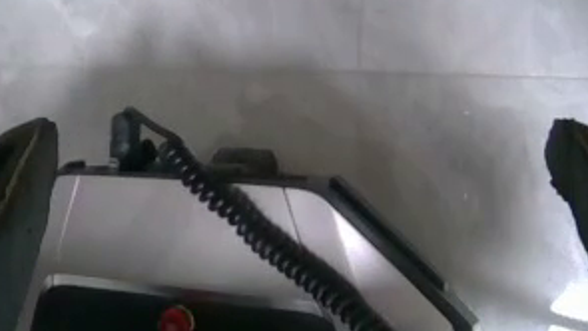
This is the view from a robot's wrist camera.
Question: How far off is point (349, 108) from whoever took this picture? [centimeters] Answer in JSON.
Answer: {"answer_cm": 70.1}

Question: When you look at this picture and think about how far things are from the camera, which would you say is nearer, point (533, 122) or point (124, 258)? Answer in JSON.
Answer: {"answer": "point (124, 258)"}

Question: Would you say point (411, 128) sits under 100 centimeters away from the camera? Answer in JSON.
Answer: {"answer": true}

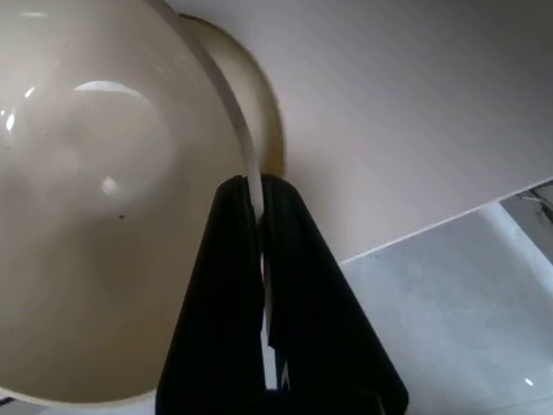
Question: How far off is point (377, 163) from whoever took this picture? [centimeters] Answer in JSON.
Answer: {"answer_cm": 19.0}

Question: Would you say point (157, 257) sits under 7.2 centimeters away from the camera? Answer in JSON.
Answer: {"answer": false}

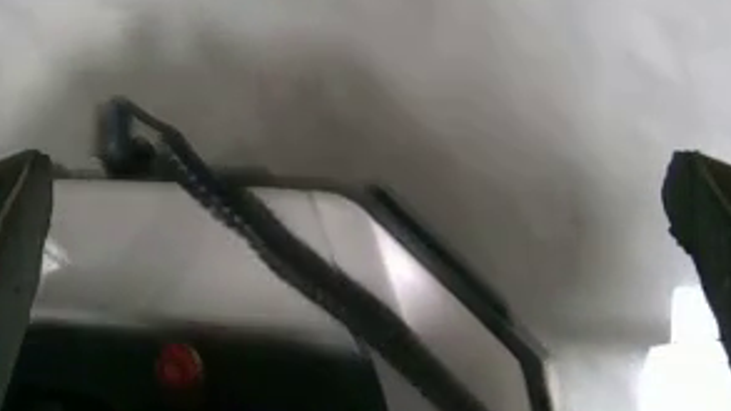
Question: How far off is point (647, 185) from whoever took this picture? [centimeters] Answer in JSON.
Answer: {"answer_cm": 68.7}

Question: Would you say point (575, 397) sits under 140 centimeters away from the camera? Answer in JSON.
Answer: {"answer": true}

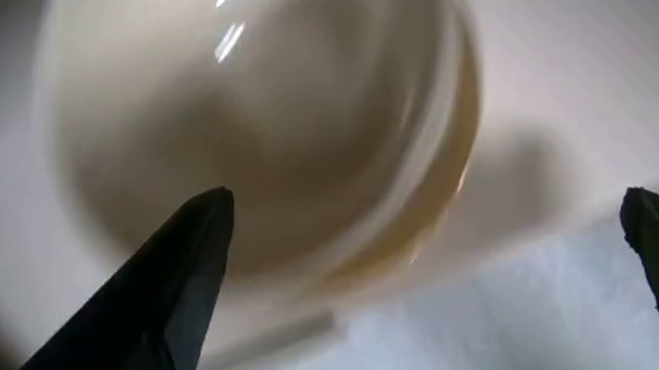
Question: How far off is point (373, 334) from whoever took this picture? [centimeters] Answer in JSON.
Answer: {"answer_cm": 63.5}

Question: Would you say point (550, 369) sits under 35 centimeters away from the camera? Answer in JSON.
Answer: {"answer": false}

